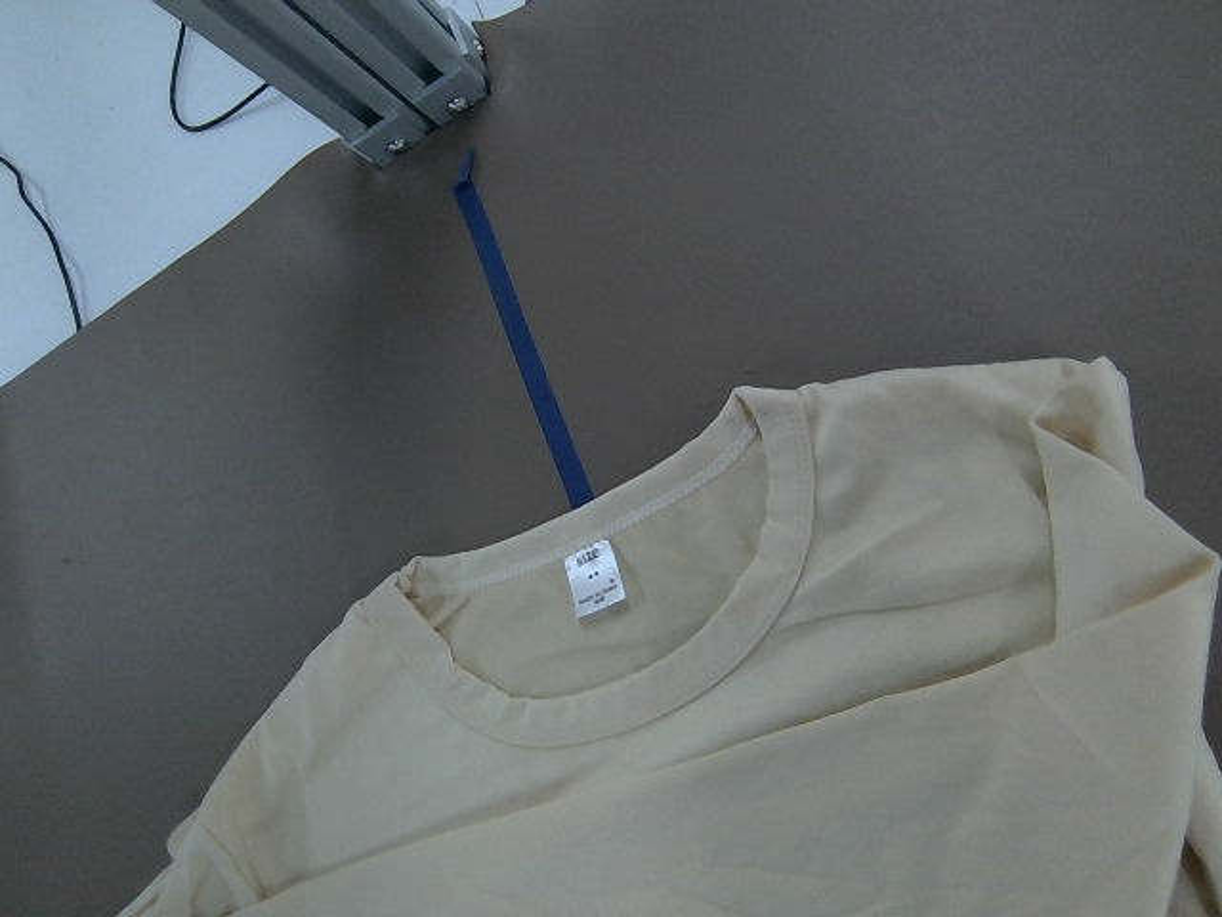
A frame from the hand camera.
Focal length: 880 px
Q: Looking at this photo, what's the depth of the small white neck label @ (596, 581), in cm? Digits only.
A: 33.1
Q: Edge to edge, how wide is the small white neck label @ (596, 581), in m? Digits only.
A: 0.020
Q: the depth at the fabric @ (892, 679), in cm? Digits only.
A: 28.6
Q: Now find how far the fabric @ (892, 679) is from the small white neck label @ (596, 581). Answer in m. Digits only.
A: 0.110
